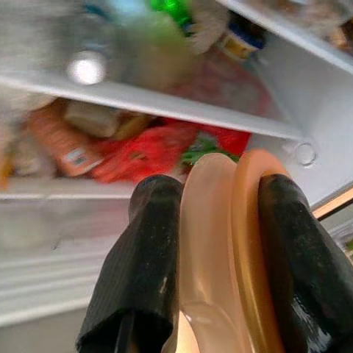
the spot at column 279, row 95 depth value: 24in.
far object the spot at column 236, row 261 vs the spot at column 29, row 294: The spot at column 29, row 294.
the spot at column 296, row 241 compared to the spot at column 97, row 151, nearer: The spot at column 296, row 241.
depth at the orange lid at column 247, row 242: 3in.
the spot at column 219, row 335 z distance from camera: 3in.
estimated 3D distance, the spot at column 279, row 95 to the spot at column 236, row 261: 24in.
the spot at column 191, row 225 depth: 3in.
